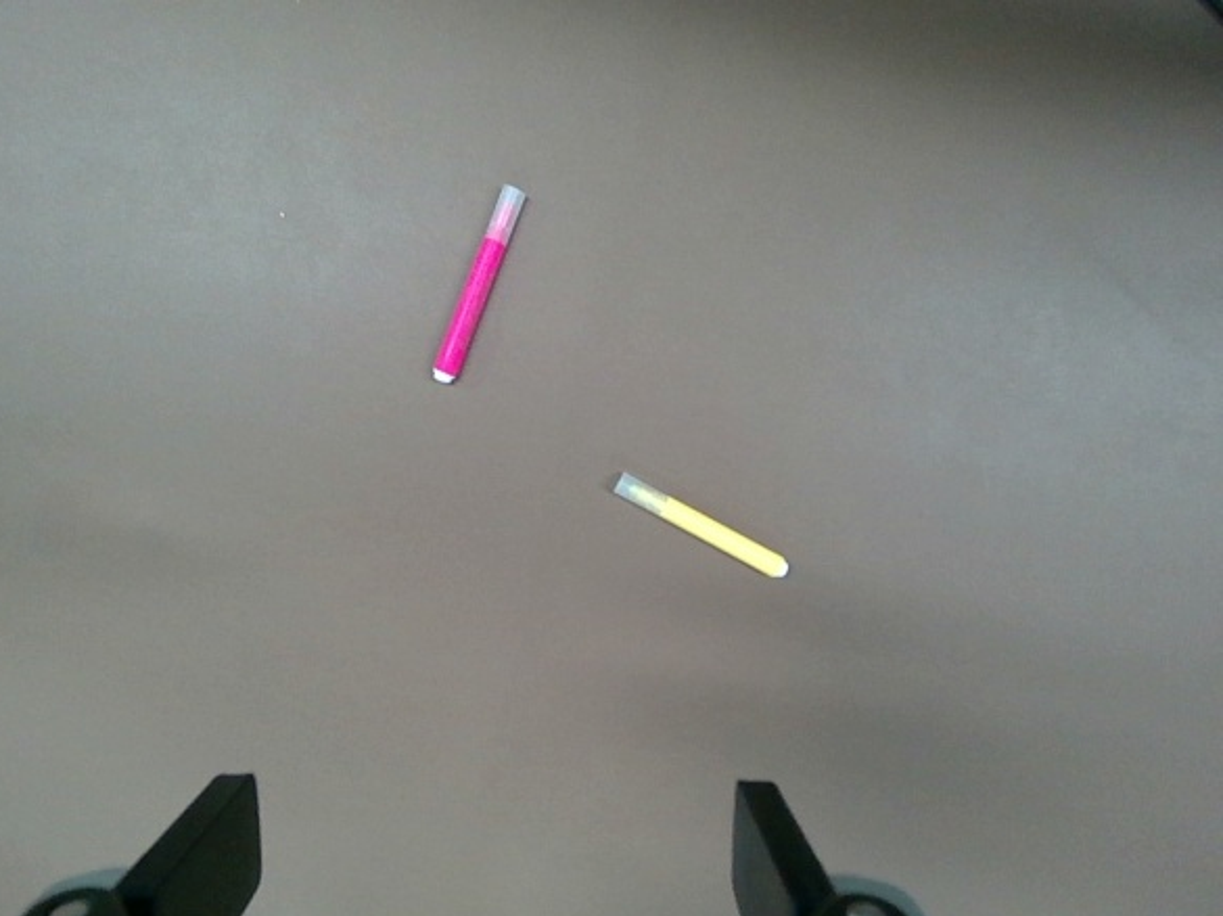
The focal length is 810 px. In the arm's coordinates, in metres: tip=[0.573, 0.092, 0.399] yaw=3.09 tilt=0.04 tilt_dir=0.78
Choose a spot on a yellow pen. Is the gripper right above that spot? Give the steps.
Yellow pen: pixel (630, 490)
Going straight down, the gripper lands at: (551, 508)
Gap right in the image ≈ 0.054 m
Gap up in the image ≈ 0.013 m
Image right, in the arm's axes = (cos(yaw), sin(yaw)) = (cos(3.09), sin(3.09)) = (-0.999, 0.052)
Image up, in the arm's axes = (-sin(yaw), cos(yaw)) = (-0.052, -0.999)
Move = gap right × image right + gap up × image up = 0.054 × (-0.999, 0.052) + 0.013 × (-0.052, -0.999) = (-0.055, -0.010) m
Goal = tip + move = (0.573, 0.092) + (-0.055, -0.010) = (0.518, 0.082) m
Length of the move = √((-0.055)² + (-0.010)²) = 0.056 m
Lined up (within 0.02 m)? 0.056 ≥ 0.02, so no
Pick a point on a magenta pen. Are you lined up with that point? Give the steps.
Magenta pen: pixel (492, 252)
Going straight down, the gripper lands at: (551, 508)
Gap right in the image ≈ -0.036 m
Gap up in the image ≈ 0.172 m
Image right, in the arm's axes = (cos(yaw), sin(yaw)) = (cos(3.09), sin(3.09)) = (-0.999, 0.052)
Image up, in the arm's axes = (-sin(yaw), cos(yaw)) = (-0.052, -0.999)
Move = gap right × image right + gap up × image up = -0.036 × (-0.999, 0.052) + 0.172 × (-0.052, -0.999) = (0.027, -0.174) m
Goal = tip + move = (0.573, 0.092) + (0.027, -0.174) = (0.600, -0.082) m
Length of the move = √(0.027² + (-0.174)²) = 0.176 m
Lined up (within 0.02 m)? 0.176 ≥ 0.02, so no
